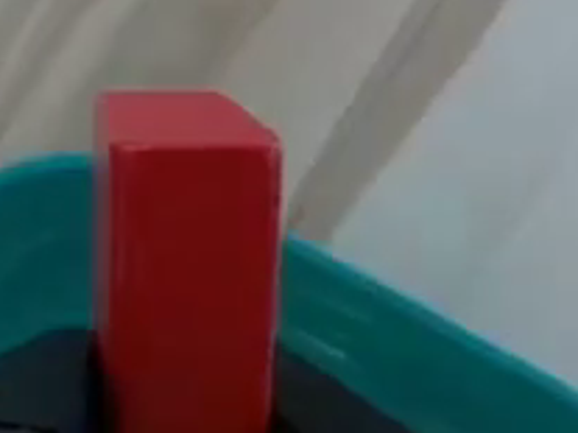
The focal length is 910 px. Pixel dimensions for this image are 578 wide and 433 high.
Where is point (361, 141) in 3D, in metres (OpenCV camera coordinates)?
(0.014, -0.016, 0.203)

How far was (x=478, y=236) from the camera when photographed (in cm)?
21.2

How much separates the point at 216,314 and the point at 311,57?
0.126 metres

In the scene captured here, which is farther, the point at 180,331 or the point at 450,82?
the point at 450,82

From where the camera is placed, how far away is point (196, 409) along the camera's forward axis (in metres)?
0.081

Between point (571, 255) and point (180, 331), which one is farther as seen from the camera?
point (571, 255)

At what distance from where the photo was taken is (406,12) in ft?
0.667

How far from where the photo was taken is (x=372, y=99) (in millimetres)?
203

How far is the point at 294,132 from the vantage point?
19.8 centimetres

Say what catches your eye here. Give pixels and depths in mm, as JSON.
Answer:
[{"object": "red bar block", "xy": [182, 319], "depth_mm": 79}]

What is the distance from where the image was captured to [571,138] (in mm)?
216

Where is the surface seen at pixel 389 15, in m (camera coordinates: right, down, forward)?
(0.020, -0.043, 0.202)

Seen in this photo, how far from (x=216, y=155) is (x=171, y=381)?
0.067 ft

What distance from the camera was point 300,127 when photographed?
0.198m

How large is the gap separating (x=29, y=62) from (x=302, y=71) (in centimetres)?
5.8

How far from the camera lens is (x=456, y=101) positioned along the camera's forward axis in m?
0.208

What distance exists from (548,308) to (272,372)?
0.144 metres
